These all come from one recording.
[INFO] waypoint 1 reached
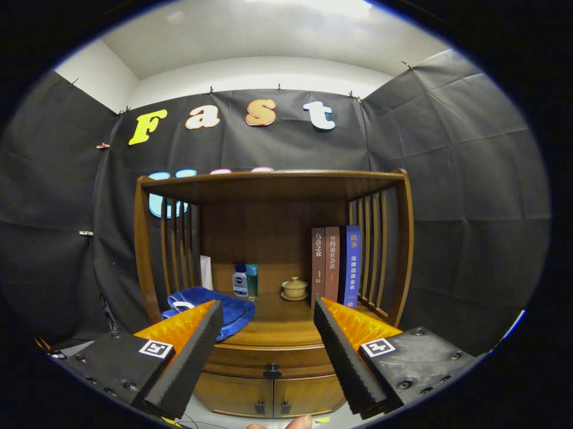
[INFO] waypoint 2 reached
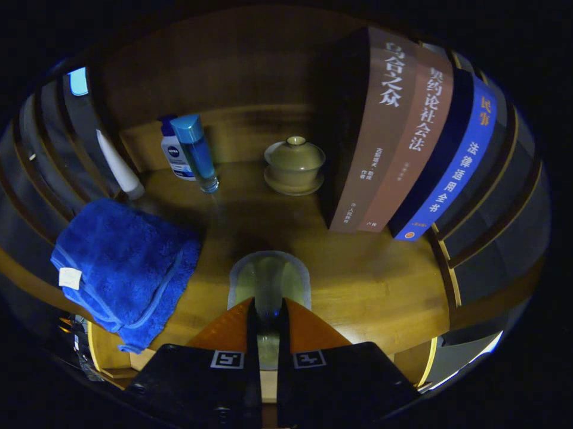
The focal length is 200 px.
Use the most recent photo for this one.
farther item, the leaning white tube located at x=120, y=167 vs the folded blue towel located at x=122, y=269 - The leaning white tube.
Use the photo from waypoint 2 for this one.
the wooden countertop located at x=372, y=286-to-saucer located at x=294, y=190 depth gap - 3 in.
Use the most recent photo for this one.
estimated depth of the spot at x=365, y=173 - 6 in.
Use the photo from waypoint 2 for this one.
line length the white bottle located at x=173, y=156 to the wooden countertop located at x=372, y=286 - 13 in.
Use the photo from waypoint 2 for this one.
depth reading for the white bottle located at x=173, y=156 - 10 in.
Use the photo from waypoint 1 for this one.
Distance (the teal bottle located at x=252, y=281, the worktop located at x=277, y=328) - 8 in.
